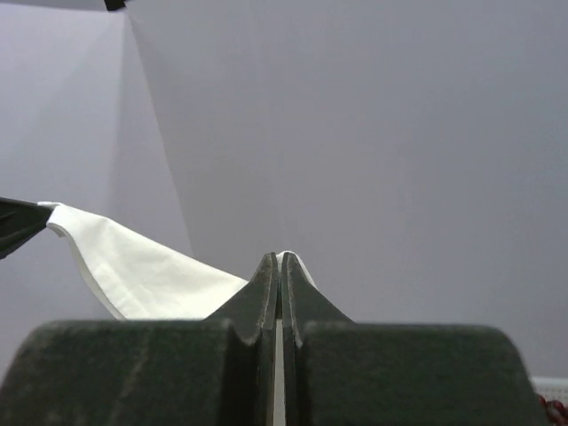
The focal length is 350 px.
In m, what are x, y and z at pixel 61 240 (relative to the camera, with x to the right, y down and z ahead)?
(-0.538, 0.058, 0.835)

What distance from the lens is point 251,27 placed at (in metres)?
0.747

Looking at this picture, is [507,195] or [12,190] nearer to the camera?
[507,195]

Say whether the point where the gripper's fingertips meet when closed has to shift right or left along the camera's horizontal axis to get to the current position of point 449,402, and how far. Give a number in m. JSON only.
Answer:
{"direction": "right", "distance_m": 0.016}

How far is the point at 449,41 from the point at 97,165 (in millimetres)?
833

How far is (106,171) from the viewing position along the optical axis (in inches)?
35.81

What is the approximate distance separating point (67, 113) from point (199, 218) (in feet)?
1.481

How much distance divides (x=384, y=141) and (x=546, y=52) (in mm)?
279

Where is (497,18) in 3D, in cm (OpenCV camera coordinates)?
(32.5, -30.2, 52.5)

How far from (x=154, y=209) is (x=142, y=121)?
0.847 feet

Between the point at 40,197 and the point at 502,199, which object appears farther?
the point at 40,197

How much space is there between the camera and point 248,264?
1061 mm

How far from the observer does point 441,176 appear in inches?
26.21

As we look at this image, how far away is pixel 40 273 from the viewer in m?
0.803

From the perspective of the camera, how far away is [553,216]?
592 mm

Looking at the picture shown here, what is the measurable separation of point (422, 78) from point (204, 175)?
0.632 metres

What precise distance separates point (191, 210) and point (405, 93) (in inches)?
28.69

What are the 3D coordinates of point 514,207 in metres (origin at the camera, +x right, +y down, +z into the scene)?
(0.412, -0.017, 0.618)

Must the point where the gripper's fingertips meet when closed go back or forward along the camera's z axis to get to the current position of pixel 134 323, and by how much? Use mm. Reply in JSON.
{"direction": "back", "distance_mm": 115}

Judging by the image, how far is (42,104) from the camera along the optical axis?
771 millimetres

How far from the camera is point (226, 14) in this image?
766 millimetres

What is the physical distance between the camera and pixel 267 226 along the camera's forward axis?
96.2 cm

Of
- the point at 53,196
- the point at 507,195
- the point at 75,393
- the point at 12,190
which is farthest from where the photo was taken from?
the point at 53,196

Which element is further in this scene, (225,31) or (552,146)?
(225,31)

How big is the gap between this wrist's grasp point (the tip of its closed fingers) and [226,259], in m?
0.986

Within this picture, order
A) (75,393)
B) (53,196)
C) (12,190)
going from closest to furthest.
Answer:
(75,393)
(12,190)
(53,196)

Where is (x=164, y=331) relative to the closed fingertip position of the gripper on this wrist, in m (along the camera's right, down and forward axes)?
(-0.010, -0.008, -0.115)
